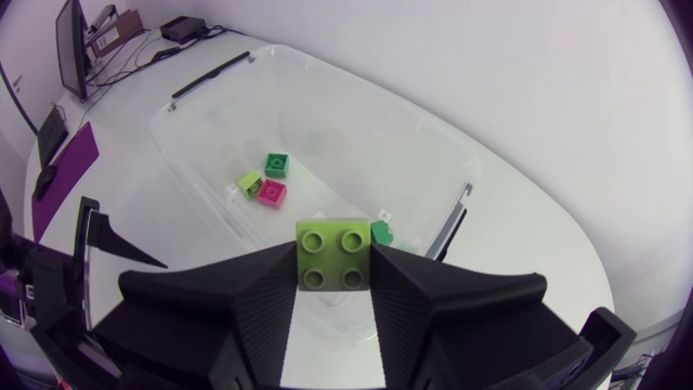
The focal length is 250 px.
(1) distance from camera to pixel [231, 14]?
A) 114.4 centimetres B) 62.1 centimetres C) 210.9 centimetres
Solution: B
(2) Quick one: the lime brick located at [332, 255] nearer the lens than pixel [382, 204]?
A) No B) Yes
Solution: B
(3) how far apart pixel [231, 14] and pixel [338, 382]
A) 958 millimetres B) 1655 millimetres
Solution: A
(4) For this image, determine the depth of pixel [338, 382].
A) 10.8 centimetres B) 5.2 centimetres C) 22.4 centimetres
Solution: C
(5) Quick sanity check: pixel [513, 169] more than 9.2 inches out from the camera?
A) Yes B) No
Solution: A
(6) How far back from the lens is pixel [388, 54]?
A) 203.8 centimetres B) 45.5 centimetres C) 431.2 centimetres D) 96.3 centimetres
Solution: B
